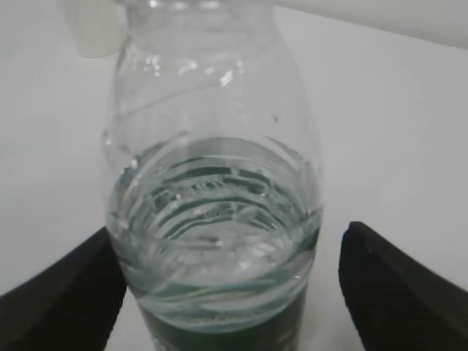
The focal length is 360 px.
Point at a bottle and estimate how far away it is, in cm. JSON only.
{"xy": [192, 100], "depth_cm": 34.2}
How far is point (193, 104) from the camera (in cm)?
33.7
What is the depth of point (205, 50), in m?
0.424
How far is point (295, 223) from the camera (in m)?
0.217
